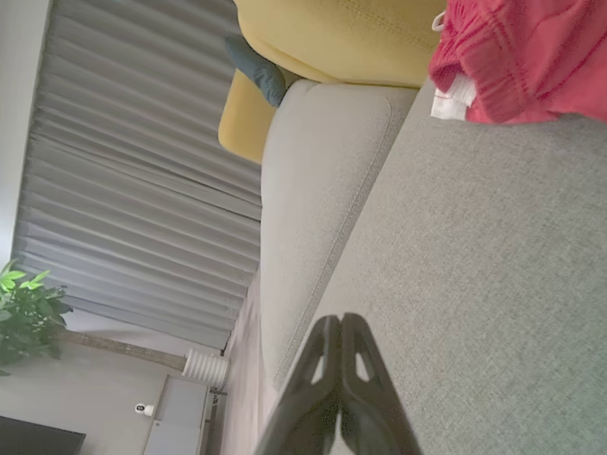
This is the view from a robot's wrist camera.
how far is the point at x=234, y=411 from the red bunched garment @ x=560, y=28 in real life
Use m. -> 2.97 meters
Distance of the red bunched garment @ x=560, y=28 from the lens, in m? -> 0.14 meters
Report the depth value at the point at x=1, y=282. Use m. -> 3.36 meters
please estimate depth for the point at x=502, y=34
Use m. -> 0.15 meters
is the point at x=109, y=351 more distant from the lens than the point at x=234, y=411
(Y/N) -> Y
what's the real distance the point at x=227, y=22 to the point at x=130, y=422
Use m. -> 3.12 meters
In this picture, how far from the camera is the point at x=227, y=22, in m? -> 3.56 meters
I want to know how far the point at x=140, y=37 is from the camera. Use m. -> 3.56 meters
